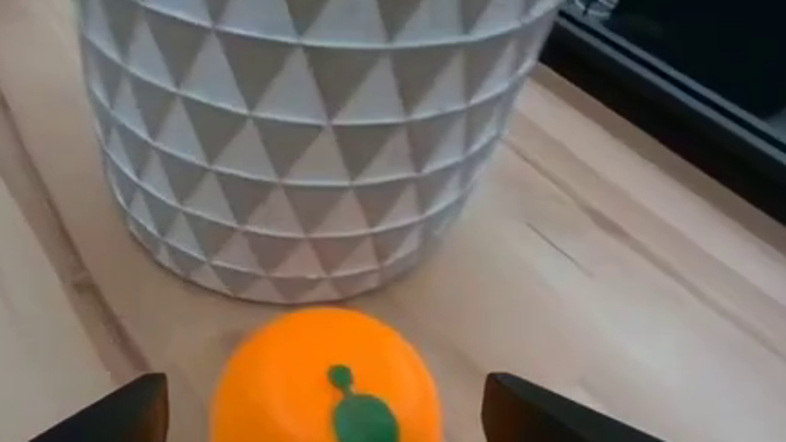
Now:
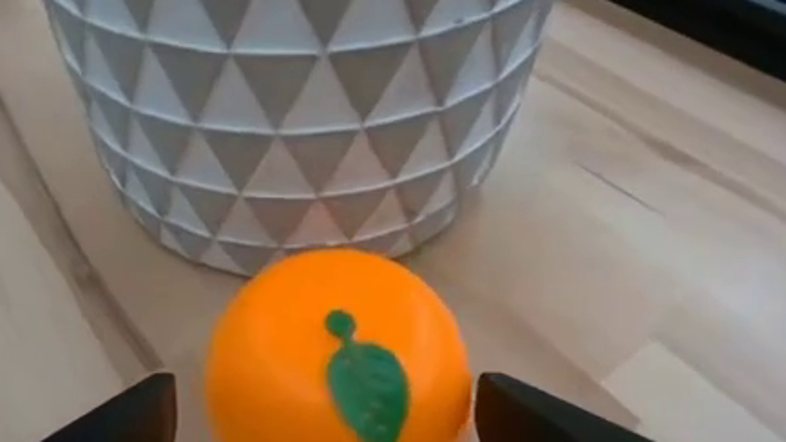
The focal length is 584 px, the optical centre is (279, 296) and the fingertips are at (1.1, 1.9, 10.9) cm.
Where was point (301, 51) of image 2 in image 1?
[311, 121]
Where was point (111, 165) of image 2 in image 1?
[119, 187]
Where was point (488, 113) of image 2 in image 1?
[455, 180]
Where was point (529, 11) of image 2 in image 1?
[497, 103]
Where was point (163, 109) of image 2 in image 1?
[183, 150]
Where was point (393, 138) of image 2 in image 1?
[376, 196]
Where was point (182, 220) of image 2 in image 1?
[180, 242]
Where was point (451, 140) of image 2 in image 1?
[423, 200]
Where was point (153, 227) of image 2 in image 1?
[150, 243]
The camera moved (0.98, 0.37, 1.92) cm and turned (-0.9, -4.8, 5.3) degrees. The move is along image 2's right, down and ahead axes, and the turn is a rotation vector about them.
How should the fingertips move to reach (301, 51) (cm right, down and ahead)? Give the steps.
Same point in image 1: (311, 121)
Lens distortion: small
Without the rotation = (311, 121) rotated by (0.9, 4.8, -5.3) degrees = (344, 105)
Shift in y = 105 - 51 = 54 px
Pixels from centre = 105 - 296 = -191 px
Depth = (focal length * move down - pixels from centre * move ahead) / shift = (584 * 0.37 - (-191) * 1.92) / 54 = (216.08 - (-366.72)) / 54 = 582.8 / 54 = 10.8 cm
Right of the camera = (x - centre x) * depth / focal length = (301 - 279) * 10.8 / 584 = 0.4 cm
Down from the camera = (y - centre y) * depth / focal length = (51 - 296) * 10.8 / 584 = -4.5 cm
Offset = (right, down, depth) - fingertips = (0.4, -4.5, 10.8) - (1.1, 1.9, 10.9) = (-0.7, -6.4, -0.1) cm
Between the fingers? no
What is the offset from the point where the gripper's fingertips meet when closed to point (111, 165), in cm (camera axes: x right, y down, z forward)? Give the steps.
Same point in image 1: (119, 187)
Lens distortion: small
Without the rotation = (119, 187) rotated by (0.9, 4.8, -5.3) degrees = (161, 193)
Shift in x = 161 - 111 = 50 px
Pixels from centre = 161 - 279 = -118 px
Depth = (focal length * move right - pixels from centre * move ahead) / shift = (584 * 0.98 - (-118) * 1.92) / 50 = (572.32 - (-226.56)) / 50 = 798.88 / 50 = 16.0 cm
Right of the camera = (x - centre x) * depth / focal length = (111 - 279) * 16.0 / 584 = -4.6 cm
Down from the camera = (y - centre y) * depth / focal length = (165 - 296) * 16.0 / 584 = -3.6 cm
Offset = (right, down, depth) - fingertips = (-4.6, -3.6, 16.0) - (1.1, 1.9, 10.9) = (-5.7, -5.5, 5.1) cm
Between the fingers? no
